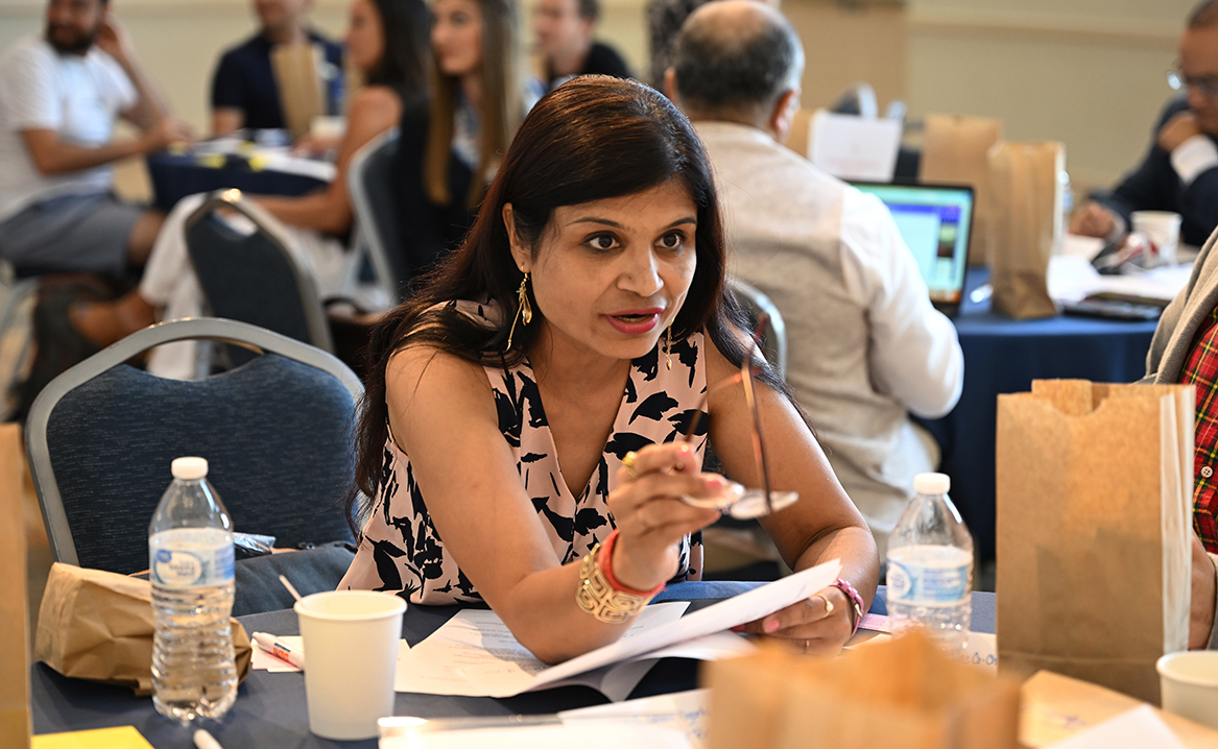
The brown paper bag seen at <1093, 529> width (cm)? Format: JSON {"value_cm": 14.3}
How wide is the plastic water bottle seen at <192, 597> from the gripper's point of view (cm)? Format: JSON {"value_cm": 6.2}
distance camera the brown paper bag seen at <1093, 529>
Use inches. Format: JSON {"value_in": 55.8}
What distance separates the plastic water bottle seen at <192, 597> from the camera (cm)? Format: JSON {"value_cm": 148.8}
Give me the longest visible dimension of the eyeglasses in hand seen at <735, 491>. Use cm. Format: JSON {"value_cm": 15.4}
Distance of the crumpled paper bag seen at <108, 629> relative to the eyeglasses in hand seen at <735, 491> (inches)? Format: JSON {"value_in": 20.5}
